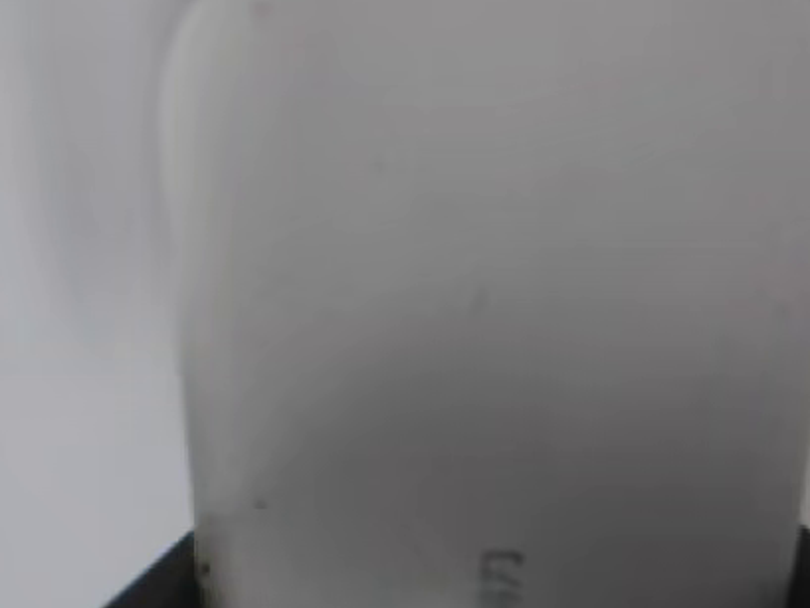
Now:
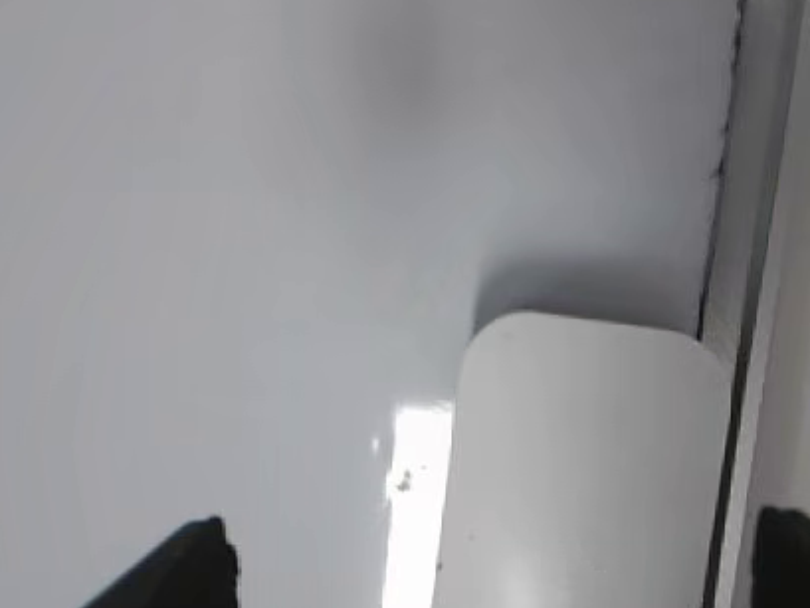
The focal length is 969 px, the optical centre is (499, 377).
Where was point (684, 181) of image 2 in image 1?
out of view
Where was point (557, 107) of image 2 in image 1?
out of view
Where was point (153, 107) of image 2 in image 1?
out of view
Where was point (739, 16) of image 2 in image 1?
out of view
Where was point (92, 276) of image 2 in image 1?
out of view
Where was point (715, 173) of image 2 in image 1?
out of view
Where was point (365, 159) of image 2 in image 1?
out of view
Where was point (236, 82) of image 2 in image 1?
out of view
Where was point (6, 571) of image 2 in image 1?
out of view
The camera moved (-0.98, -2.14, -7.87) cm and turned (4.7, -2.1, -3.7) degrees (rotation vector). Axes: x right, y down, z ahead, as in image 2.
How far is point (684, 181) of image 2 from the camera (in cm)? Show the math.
Same point in image 1: out of view, so can't triangulate
Depth: about 22.8 cm
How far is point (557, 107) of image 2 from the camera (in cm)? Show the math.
Same point in image 1: out of view, so can't triangulate
Depth: about 22.4 cm
